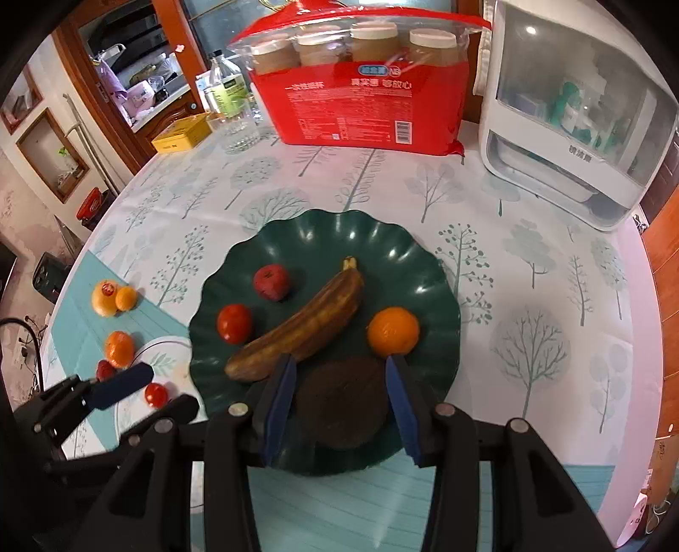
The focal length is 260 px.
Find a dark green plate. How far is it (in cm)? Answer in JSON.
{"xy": [310, 244], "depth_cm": 26.0}
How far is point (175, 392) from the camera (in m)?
0.221
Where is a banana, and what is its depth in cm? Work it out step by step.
Pixel: (321, 319)
Endpoints: (291, 316), (319, 350)
Apparent span = sqrt((319 - 291)^2 + (350 - 316)^2) = 44 px
Physical span ≈ 3.3 cm
Distance from the camera = focal length * physical span / apparent span = 260 * 3.3 / 44 = 19.5 cm
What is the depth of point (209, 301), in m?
0.237
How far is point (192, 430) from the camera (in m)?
0.067
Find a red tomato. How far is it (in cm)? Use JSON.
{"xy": [234, 321], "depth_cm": 21.4}
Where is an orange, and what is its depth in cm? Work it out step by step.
Pixel: (392, 328)
Endpoints: (367, 336), (418, 327)
Apparent span = sqrt((418 - 367)^2 + (336 - 327)^2) = 52 px
Physical span ≈ 3.9 cm
Distance from the camera = focal length * physical span / apparent span = 260 * 3.9 / 52 = 19.5 cm
